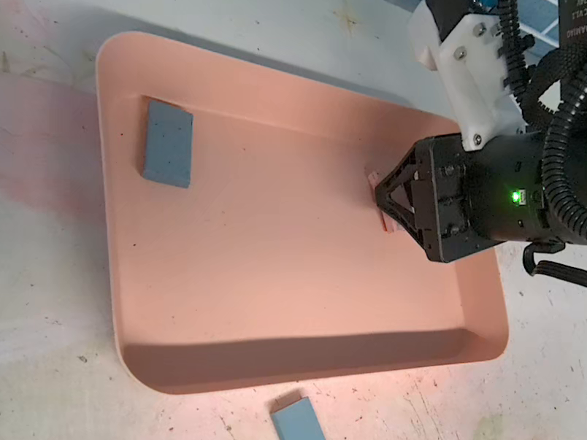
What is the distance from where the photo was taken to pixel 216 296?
1.028 ft

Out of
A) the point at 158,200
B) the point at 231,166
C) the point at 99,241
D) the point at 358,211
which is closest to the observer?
the point at 99,241

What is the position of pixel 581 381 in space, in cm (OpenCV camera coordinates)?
(28.5, 14.8, 42.4)

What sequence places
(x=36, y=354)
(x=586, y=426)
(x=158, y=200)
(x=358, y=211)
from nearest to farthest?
1. (x=36, y=354)
2. (x=158, y=200)
3. (x=358, y=211)
4. (x=586, y=426)

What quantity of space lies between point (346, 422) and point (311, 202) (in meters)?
0.147

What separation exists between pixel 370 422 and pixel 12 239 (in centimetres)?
22.5

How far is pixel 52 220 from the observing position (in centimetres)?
29.7

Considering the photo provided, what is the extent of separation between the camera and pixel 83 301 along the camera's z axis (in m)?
0.286

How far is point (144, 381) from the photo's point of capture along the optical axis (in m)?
0.266

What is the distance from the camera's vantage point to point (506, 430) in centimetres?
36.5

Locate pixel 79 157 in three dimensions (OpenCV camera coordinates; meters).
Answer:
(-0.112, -0.028, 0.316)

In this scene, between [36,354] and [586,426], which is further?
[586,426]

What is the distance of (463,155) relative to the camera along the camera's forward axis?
27.0 cm

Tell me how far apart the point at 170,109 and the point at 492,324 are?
0.267m

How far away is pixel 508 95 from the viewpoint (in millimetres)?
263

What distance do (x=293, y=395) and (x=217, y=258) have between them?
9.3 centimetres

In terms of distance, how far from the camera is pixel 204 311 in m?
0.307

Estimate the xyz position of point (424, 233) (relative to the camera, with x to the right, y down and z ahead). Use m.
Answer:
(0.075, 0.008, 0.275)

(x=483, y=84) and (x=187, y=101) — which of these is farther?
(x=187, y=101)

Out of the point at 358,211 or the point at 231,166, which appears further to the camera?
the point at 358,211

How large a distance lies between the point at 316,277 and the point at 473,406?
0.164 m

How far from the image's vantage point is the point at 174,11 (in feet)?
1.241

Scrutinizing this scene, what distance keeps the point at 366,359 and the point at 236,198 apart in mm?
134
